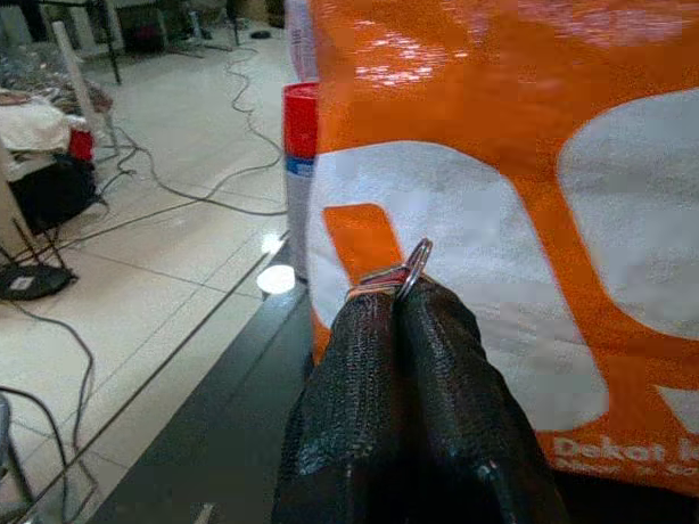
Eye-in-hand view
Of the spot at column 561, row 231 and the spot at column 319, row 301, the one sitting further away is the spot at column 319, row 301.
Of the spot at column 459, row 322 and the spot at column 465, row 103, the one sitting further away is the spot at column 465, row 103.
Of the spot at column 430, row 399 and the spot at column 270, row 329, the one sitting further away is the spot at column 270, row 329.
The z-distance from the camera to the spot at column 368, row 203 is 0.246 m.
